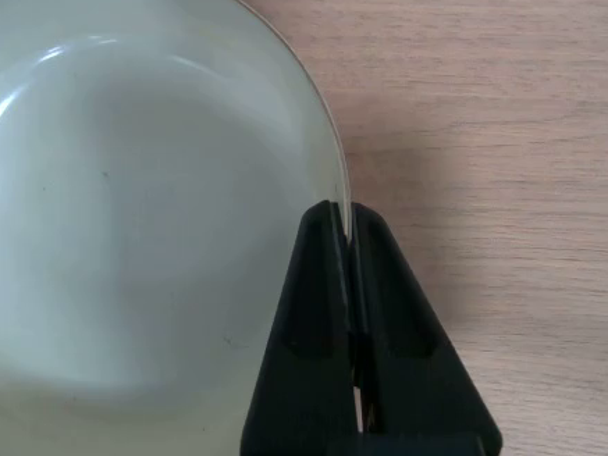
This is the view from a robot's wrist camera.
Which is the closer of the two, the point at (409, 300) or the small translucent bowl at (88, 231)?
The point at (409, 300)

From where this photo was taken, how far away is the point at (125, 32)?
15.3 cm

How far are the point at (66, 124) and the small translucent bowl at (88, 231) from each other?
4.0 cm

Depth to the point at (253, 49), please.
14.1 cm

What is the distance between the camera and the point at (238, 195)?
15.9 cm

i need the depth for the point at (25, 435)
15.5 cm

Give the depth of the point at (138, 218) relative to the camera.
16.6 cm

